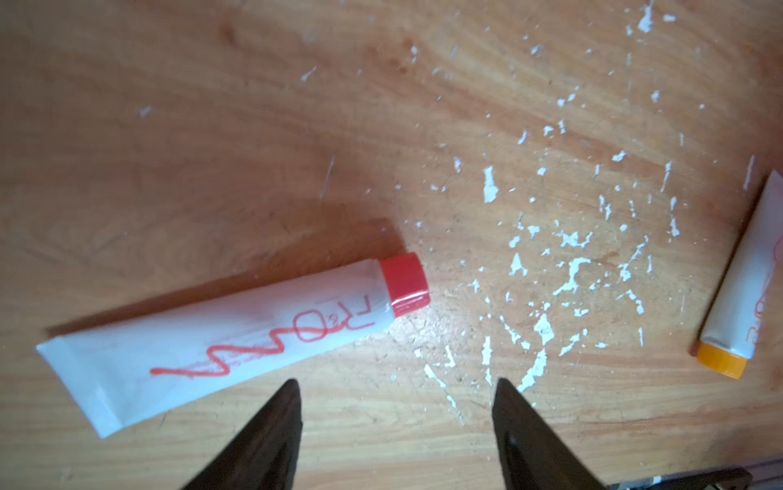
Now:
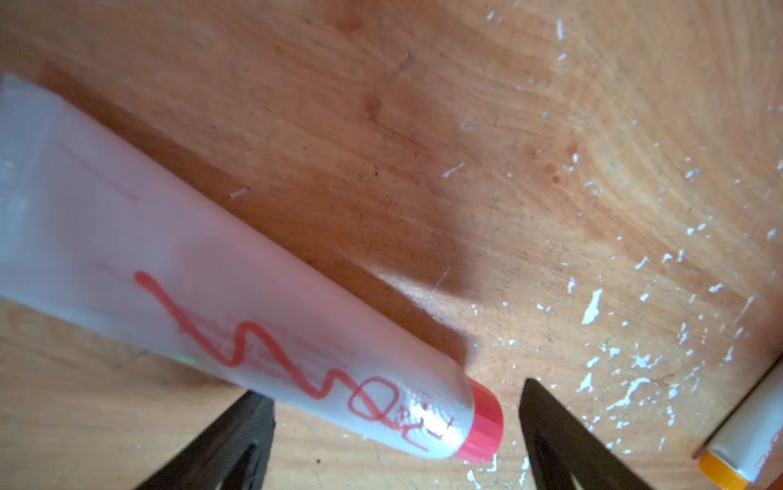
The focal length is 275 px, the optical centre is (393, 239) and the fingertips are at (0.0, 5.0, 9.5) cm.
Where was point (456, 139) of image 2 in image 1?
[303, 49]
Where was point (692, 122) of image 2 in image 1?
[514, 5]
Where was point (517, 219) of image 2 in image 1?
[380, 108]
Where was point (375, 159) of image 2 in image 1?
[242, 73]
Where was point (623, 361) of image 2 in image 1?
[549, 240]
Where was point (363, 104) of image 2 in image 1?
[221, 32]
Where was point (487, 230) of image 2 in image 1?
[356, 121]
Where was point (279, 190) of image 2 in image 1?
[175, 104]
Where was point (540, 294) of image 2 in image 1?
[429, 175]
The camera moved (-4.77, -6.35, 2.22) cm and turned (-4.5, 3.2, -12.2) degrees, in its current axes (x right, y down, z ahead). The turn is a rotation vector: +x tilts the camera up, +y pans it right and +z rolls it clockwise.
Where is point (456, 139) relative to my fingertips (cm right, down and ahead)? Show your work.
Match in image 1: (303, 49)
Lens distortion: small
Corrected for the turn = (303, 49) rotated by (4.5, -3.2, 12.2) degrees = (328, -6)
Parallax in y = -6 − 139 = -145 px
Pixels from centre = -6 − 239 = -245 px
Depth = (focal length × move down − pixels from centre × move ahead) / parallax = (275 × (-6.35) − (-245) × 2.22) / (-145) = (-1746.25 − (-543.9)) / (-145) = -1202.35 / (-145) = 8.3 cm
Right of the camera ≈ 1.9 cm
Down from the camera ≈ -2.8 cm
Offset = (right, down, depth) − fingertips = (1.9, -2.8, 8.3) − (0.0, 5.0, 9.5) = (1.9, -7.8, -1.2) cm
Between the fingers? no
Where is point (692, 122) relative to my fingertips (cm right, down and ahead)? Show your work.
Match in image 1: (514, 5)
Lens distortion: small
Corrected for the turn = (514, 5) rotated by (4.5, -3.2, 12.2) degrees = (554, 4)
Parallax in x = 554 − 692 = -138 px
Pixels from centre = 554 − 393 = 161 px
Depth = (focal length × move right − pixels from centre × move ahead) / parallax = (275 × (-4.77) − 161 × 2.22) / (-138) = (-1311.75 − 357.42) / (-138) = -1669.17 / (-138) = 12.1 cm
Right of the camera ≈ 13.3 cm
Down from the camera ≈ -4.8 cm
Offset = (right, down, depth) − fingertips = (13.3, -4.8, 12.1) − (0.0, 5.0, 9.5) = (13.3, -9.8, 2.6) cm
Between the fingers? no
